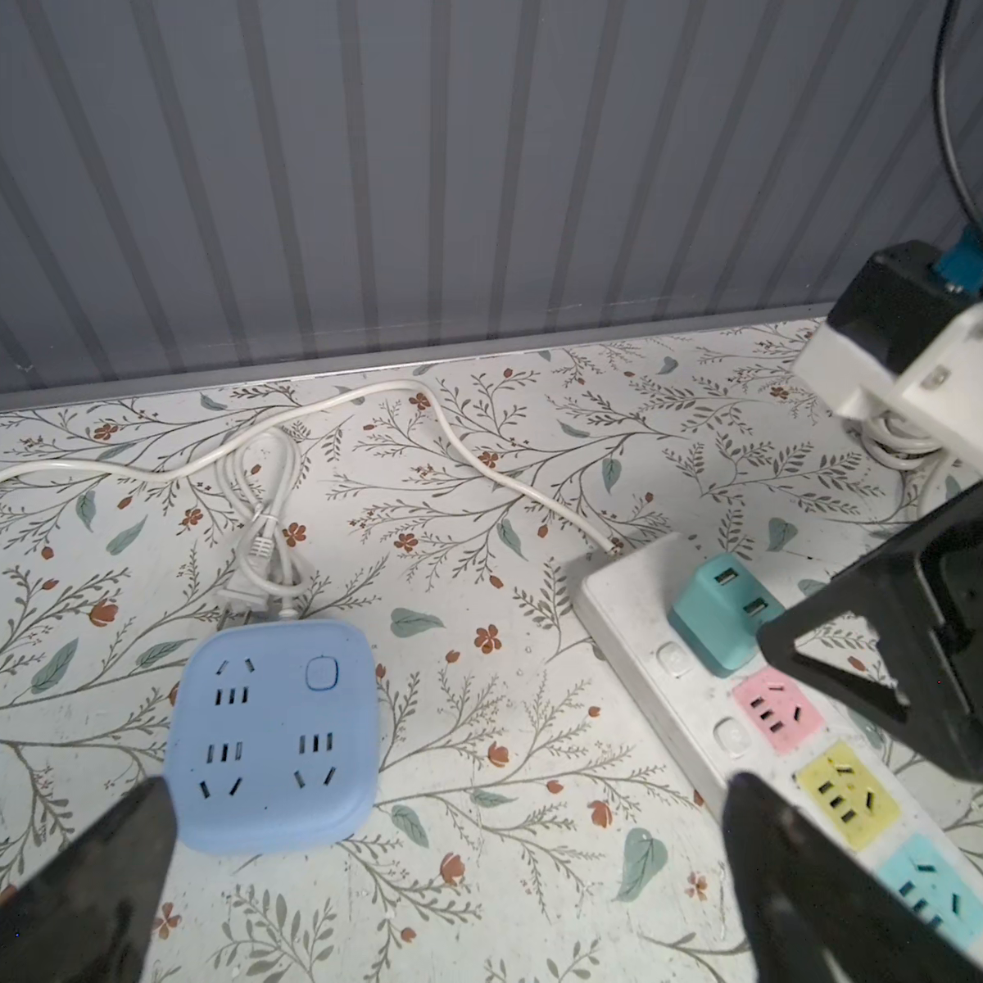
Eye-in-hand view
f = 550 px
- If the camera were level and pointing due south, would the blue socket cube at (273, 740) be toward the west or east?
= east
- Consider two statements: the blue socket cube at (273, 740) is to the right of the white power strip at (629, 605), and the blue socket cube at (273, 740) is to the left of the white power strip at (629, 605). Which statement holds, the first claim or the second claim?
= the second claim
